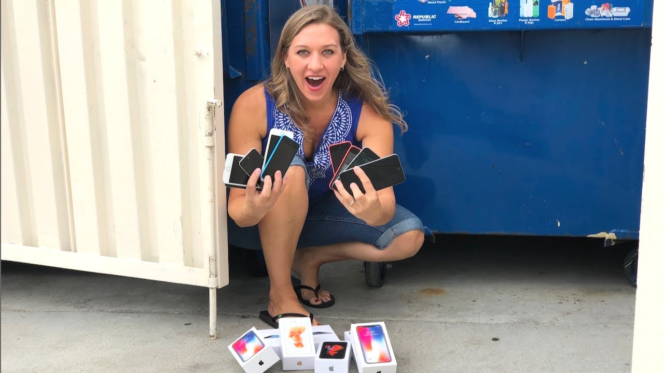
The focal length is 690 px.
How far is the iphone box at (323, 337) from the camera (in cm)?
239.6
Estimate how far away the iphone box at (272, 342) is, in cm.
234.0
